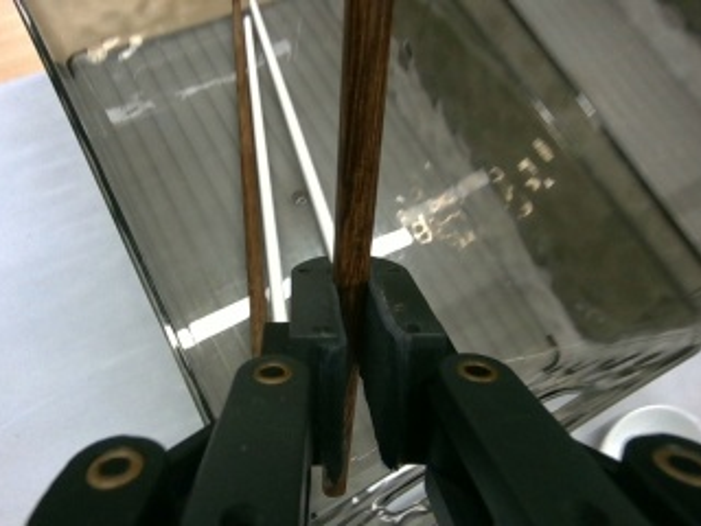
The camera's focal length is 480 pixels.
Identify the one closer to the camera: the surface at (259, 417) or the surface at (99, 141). The surface at (259, 417).
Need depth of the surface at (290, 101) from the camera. 10 inches.
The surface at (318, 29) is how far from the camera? 11 inches.
